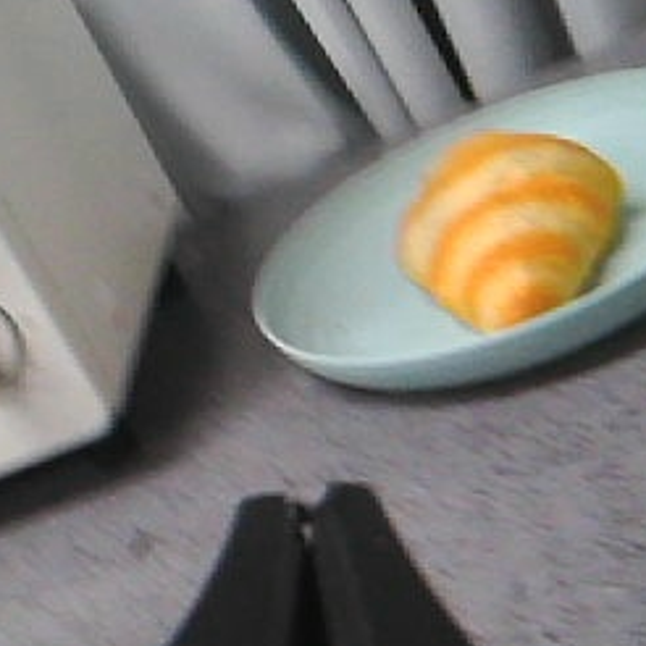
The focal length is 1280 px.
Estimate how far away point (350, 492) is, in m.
0.113
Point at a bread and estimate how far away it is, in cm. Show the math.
Pixel: (510, 227)
Edges: (429, 178), (595, 275)
Size in the image = √((595 − 429)² + (275 − 178)²) = 192 px
Real size ≈ 7.0 cm
Depth = focal length × real size ÷ size in the image = 1280 × 7.0 ÷ 192 = 46.7 cm
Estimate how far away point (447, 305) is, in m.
0.443
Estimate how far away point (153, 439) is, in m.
0.484
